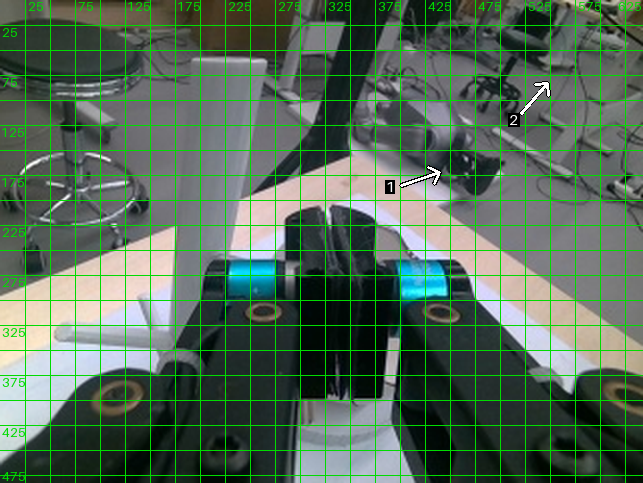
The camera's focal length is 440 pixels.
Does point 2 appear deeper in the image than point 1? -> Yep
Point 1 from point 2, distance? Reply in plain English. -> About 2.24m, straight-line.
